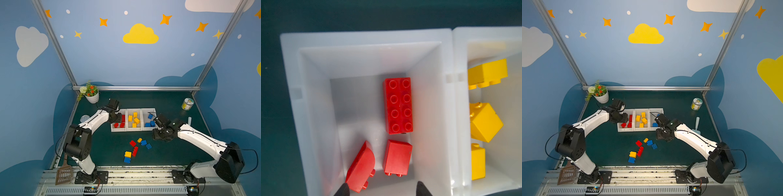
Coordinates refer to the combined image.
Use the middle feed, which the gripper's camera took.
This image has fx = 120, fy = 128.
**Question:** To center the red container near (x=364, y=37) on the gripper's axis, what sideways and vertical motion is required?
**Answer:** Left by 0.011 metres / up by 0.095 metres.

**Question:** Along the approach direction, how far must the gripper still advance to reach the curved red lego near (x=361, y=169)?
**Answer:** 0.040 metres.

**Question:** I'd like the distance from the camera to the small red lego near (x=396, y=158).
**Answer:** 0.161 metres.

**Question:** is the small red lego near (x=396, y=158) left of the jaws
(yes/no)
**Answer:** No.

